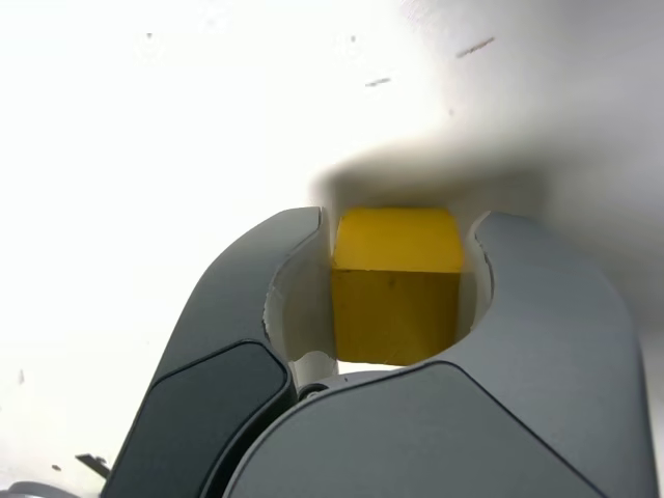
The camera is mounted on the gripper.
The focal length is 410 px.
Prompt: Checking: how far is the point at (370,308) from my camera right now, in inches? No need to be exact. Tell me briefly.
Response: The estimated depth of the point at (370,308) from the camera is 5 in.

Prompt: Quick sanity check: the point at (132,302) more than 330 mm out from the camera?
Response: No

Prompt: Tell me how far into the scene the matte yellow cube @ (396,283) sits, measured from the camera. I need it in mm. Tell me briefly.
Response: From the lens, the matte yellow cube @ (396,283) is about 115 mm away.

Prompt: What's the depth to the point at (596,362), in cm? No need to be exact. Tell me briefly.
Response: The camera sees the point at (596,362) at a depth of 6 cm.

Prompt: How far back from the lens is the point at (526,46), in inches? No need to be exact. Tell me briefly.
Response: The point at (526,46) appears at a camera distance of 5 in.

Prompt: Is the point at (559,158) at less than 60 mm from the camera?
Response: No

